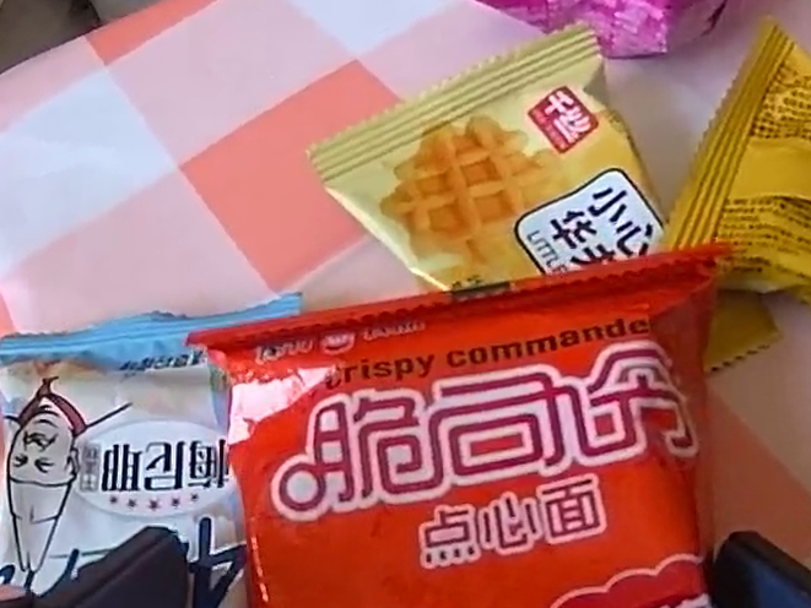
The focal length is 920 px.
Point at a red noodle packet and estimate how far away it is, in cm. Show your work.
Pixel: (482, 522)
Endpoints: (250, 591), (704, 521)
Span in the image = √((704 - 250)² + (591 - 521)²) = 459 px
True span ≈ 6.8 cm
Depth = focal length × true span / span in the image = 920 × 6.8 / 459 = 13.6 cm
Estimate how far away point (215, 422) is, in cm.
16.6
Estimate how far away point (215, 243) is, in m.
0.21
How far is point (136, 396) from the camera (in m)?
0.17
